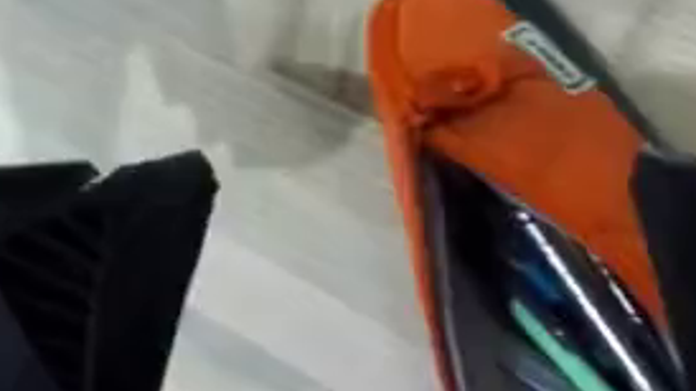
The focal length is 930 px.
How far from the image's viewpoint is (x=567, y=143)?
320mm

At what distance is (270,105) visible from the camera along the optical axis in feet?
1.508

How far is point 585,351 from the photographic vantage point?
37.0 centimetres

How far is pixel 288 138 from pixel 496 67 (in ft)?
0.504

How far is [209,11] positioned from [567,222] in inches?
9.39

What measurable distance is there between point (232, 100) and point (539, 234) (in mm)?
181

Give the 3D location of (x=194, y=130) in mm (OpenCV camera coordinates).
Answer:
(-78, -34, 482)

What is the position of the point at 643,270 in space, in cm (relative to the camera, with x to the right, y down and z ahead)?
(9.3, 2.4, 29.0)

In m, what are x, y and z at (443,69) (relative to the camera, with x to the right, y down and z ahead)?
(0.034, -0.045, 0.330)

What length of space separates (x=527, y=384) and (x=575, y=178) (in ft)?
0.338

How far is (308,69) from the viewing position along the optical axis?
446 mm

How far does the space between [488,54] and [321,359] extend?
20.2 centimetres

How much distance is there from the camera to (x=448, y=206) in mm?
338

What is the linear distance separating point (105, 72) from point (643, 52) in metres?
0.280

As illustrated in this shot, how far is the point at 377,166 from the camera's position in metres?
0.440

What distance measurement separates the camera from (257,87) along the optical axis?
18.13 inches

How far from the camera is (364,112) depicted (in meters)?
0.438

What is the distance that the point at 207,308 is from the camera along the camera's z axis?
1.643 feet
